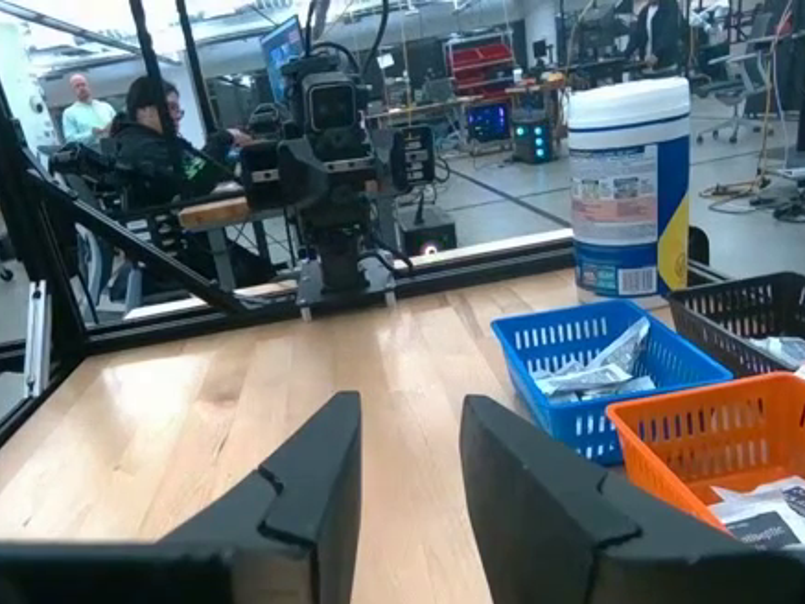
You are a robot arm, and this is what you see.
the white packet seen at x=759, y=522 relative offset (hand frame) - 19.8 centimetres to the right / 14.4 centimetres down / 15.8 centimetres forward
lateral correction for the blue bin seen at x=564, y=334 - right
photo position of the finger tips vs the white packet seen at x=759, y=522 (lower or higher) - higher
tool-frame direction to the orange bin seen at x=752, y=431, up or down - down
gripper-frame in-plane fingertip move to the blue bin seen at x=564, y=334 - 16.4 centimetres to the right / 12.2 centimetres down
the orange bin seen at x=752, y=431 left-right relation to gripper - right
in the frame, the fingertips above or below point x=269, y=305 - below
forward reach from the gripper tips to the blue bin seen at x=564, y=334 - 37.7 centimetres
